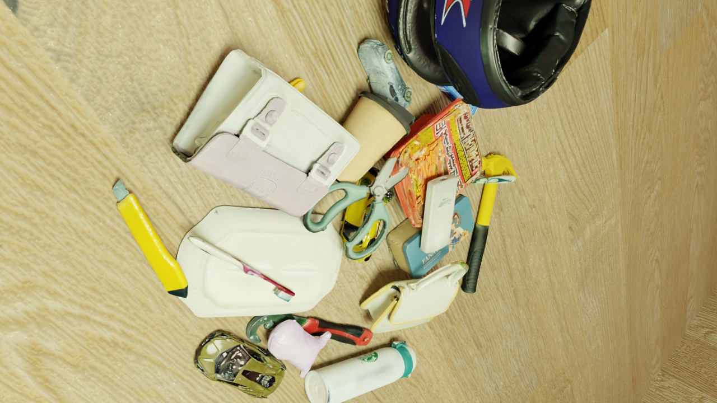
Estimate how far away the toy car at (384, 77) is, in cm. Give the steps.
Endpoints: (369, 39), (404, 107)
Actual size ~ 11.3 cm
Size in the image = sqrt((404 - 369)**2 + (107 - 39)**2) = 76 px
Focal length ~ 510 px
Depth = focal length * actual size / size in the image = 510 * 11.3 / 76 = 75.8 cm
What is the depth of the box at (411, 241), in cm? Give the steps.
Endpoints: (396, 264), (468, 198)
Actual size ~ 17.8 cm
Size in the image = sqrt((468 - 396)**2 + (264 - 198)**2) = 98 px
Depth = focal length * actual size / size in the image = 510 * 17.8 / 98 = 92.6 cm
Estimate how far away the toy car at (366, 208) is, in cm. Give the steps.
Endpoints: (378, 170), (344, 244)
Actual size ~ 12.6 cm
Size in the image = sqrt((378 - 344)**2 + (244 - 170)**2) = 81 px
Depth = focal length * actual size / size in the image = 510 * 12.6 / 81 = 79.3 cm
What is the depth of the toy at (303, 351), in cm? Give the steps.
Endpoints: (329, 331), (300, 375)
Actual size ~ 8.2 cm
Size in the image = sqrt((329 - 300)**2 + (375 - 331)**2) = 53 px
Depth = focal length * actual size / size in the image = 510 * 8.2 / 53 = 78.9 cm
